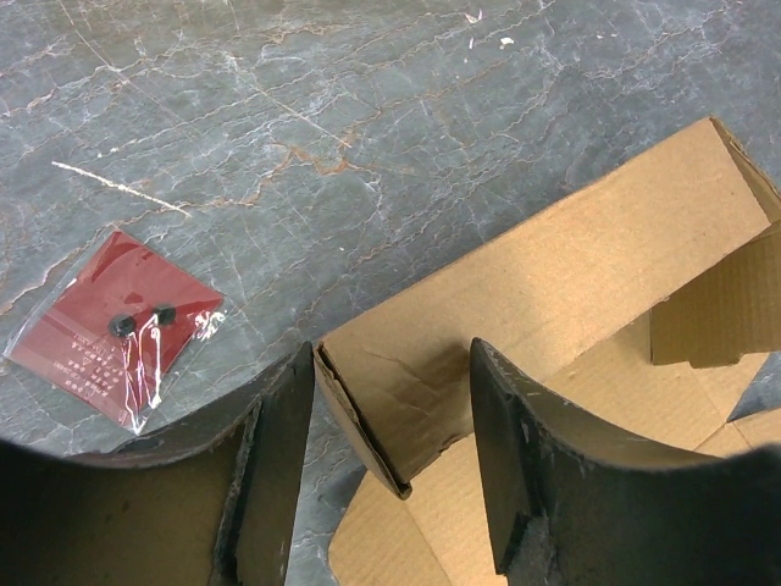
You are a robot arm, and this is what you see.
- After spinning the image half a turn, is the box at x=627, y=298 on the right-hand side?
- No.
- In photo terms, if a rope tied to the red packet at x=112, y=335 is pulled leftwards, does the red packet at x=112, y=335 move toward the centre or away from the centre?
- Away from the centre.
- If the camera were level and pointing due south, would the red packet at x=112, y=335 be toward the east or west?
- East.
